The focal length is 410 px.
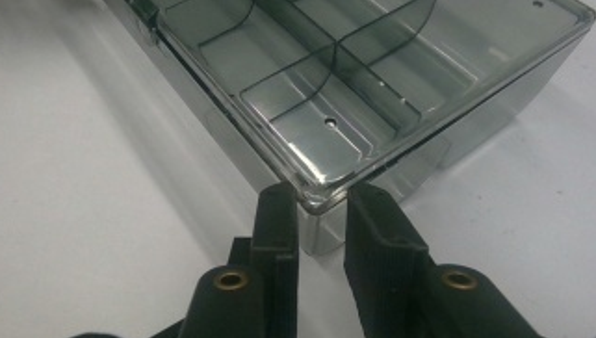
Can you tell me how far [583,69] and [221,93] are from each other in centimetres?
18.5

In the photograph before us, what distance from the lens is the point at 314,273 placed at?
13.9 centimetres

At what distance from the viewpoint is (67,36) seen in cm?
20.1

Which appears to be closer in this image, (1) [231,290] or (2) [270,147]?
(1) [231,290]

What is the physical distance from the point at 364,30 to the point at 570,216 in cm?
10.8

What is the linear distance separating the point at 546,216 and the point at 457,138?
0.052 metres

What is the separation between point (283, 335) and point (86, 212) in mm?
111

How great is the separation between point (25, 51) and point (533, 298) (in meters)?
0.245

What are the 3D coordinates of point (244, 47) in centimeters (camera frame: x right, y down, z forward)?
(-2.6, -5.8, 19.6)

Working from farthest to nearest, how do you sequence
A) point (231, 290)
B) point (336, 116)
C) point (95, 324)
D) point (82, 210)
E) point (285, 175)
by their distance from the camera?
point (336, 116)
point (82, 210)
point (95, 324)
point (285, 175)
point (231, 290)

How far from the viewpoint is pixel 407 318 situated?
0.074 metres

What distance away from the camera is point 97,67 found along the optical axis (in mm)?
190

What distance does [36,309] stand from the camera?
0.129 metres

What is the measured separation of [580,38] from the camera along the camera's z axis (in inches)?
5.72

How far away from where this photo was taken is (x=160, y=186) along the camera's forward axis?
0.156 metres

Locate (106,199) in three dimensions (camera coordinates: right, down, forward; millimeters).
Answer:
(-74, 12, 153)

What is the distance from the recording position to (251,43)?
19.8 cm

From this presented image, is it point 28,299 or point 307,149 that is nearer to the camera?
point 28,299

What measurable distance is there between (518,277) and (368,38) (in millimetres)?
111

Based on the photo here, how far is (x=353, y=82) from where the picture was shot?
17.1 cm

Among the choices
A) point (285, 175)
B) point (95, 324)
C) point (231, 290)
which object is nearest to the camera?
point (231, 290)

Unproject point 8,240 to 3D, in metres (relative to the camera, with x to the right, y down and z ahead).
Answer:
(-0.107, 0.026, 0.142)

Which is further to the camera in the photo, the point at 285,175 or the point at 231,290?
the point at 285,175
